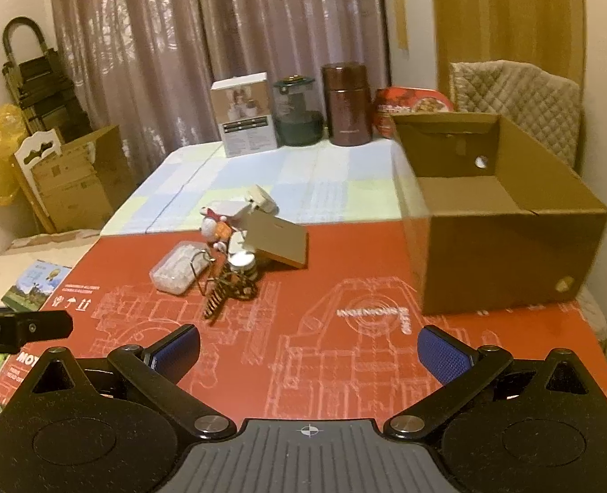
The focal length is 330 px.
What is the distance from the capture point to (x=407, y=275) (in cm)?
40.5

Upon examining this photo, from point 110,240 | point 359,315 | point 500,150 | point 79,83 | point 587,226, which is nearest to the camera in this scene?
point 587,226

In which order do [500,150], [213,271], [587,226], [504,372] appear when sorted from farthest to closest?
[500,150] > [213,271] > [587,226] > [504,372]

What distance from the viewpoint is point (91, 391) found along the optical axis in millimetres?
59

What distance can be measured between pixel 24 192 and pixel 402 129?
1588 mm

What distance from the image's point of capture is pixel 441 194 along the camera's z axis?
540 millimetres

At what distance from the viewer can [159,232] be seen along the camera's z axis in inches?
22.68

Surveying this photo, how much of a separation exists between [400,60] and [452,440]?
1.419 metres

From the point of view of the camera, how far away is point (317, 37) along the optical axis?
137.9 cm

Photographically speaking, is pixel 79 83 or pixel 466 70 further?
pixel 79 83

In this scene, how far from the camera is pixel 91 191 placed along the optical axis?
1176 mm

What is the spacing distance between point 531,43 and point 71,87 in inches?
92.26

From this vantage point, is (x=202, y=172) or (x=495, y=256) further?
(x=202, y=172)

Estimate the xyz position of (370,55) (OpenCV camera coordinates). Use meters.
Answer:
(0.328, -0.941, 1.432)

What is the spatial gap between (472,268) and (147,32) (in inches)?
74.49

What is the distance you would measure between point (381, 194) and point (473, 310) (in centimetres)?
28.8

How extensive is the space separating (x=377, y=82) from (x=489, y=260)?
1.480m

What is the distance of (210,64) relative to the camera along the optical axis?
4.842ft

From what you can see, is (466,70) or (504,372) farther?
(466,70)

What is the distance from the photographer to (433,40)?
71.0cm

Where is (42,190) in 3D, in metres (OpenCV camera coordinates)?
(-1.190, -0.255, 1.168)

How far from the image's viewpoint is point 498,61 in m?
0.663

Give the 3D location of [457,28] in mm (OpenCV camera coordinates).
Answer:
(388, -555, 654)
